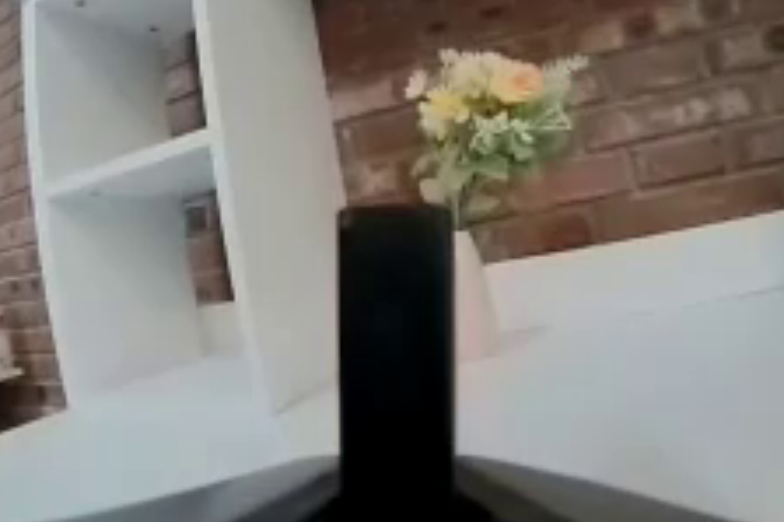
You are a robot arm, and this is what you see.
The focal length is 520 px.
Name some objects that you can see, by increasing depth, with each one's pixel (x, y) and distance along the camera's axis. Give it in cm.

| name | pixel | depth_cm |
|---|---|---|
| yellow flower bouquet | [488, 120] | 45.1 |
| white vase | [474, 313] | 48.6 |

